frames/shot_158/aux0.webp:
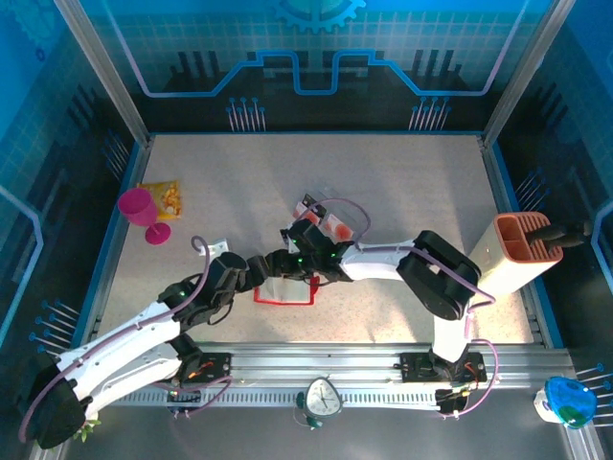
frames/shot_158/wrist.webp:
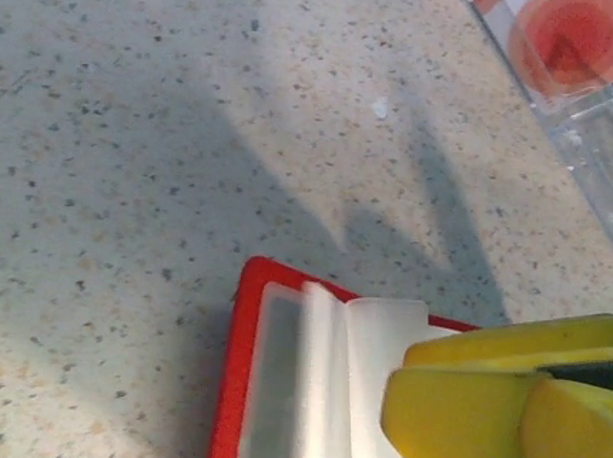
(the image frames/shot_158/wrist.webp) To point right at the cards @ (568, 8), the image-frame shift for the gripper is up.
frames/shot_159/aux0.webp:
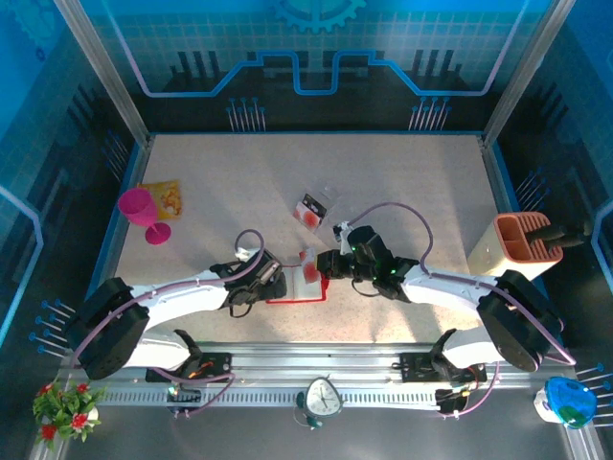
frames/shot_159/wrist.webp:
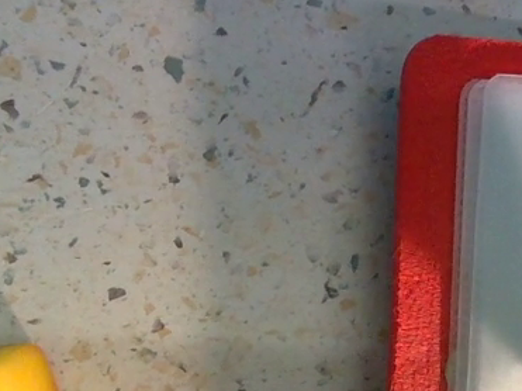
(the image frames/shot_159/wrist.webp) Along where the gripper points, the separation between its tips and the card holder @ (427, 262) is 0.4 inches.
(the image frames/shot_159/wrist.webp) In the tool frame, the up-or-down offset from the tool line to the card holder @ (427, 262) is 0.7 inches up.
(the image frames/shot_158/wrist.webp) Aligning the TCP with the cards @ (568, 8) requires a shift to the right.
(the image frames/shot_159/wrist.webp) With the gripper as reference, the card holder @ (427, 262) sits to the right.
